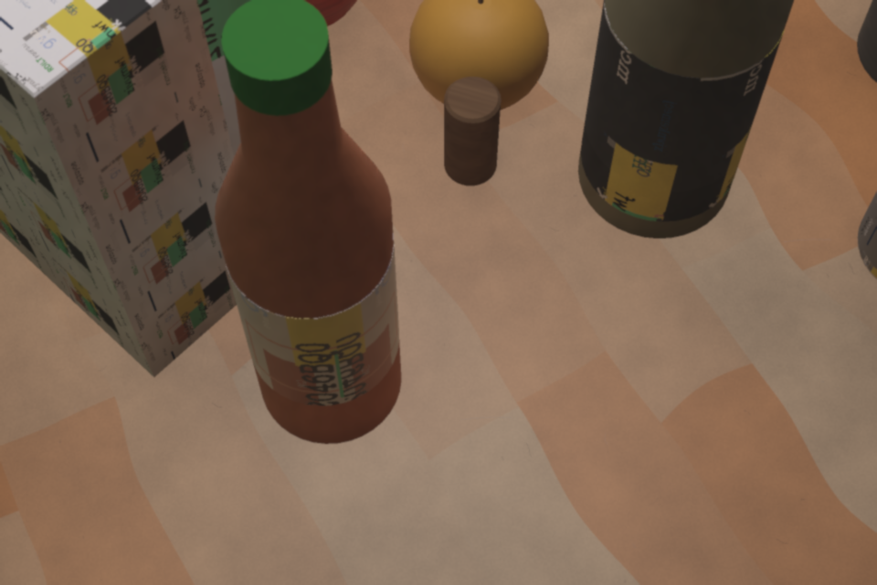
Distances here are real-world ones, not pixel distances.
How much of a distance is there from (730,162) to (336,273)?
0.686 feet

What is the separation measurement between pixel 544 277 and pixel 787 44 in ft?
0.580

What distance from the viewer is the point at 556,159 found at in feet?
2.145

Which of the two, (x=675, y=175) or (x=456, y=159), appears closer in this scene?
(x=675, y=175)

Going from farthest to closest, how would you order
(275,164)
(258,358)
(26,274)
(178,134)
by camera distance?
1. (26,274)
2. (258,358)
3. (178,134)
4. (275,164)

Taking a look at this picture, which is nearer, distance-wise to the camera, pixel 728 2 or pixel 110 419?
pixel 728 2

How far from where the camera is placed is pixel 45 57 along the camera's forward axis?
42.9 centimetres

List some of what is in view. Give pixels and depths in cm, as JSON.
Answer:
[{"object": "bottle", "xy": [306, 233], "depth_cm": 45.1}]

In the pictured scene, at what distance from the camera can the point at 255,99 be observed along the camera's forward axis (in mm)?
401

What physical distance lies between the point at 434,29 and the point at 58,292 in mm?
202

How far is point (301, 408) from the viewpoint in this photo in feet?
1.830

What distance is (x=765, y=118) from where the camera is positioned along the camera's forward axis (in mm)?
664

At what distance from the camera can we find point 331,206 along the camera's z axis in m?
0.448

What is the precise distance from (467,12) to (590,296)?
136mm

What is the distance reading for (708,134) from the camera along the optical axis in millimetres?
563

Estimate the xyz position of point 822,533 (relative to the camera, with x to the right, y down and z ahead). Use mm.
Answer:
(155, 97, 570)

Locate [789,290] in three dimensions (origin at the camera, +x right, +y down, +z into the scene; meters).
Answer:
(0.154, -0.001, 0.622)

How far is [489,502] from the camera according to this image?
57.6 centimetres
